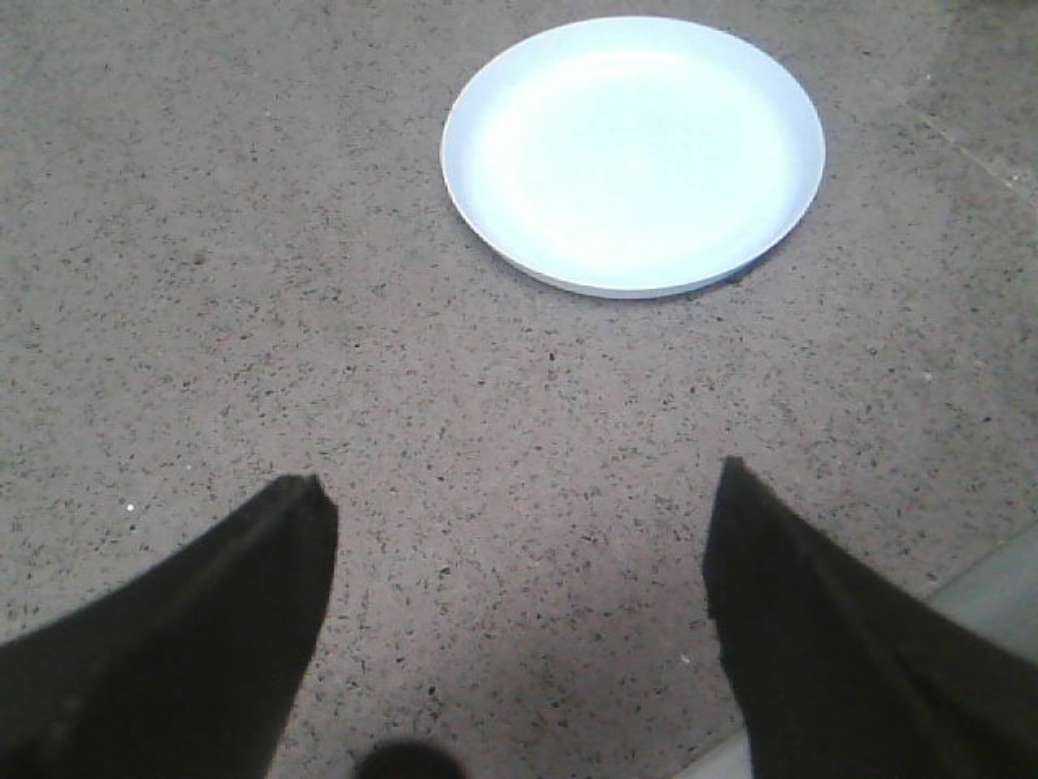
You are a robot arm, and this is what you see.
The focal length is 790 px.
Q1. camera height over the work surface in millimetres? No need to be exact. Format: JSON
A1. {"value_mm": 299}

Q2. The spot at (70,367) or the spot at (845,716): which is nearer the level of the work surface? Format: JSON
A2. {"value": "spot at (70,367)"}

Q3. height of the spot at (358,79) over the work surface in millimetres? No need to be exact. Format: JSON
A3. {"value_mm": 0}

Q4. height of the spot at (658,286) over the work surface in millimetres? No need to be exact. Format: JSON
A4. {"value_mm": 18}

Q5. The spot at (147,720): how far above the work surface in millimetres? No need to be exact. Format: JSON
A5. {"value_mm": 222}

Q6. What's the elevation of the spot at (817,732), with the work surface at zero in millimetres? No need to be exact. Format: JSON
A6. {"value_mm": 204}

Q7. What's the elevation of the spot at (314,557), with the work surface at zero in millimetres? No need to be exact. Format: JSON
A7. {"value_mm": 192}

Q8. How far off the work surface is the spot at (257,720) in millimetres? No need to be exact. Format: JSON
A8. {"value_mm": 198}

